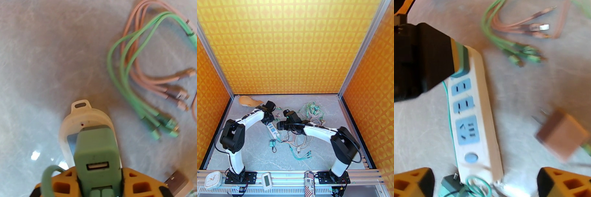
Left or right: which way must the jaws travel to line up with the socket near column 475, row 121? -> left
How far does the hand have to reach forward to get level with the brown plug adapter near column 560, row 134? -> about 4.1 cm
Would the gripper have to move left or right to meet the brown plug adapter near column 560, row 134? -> right
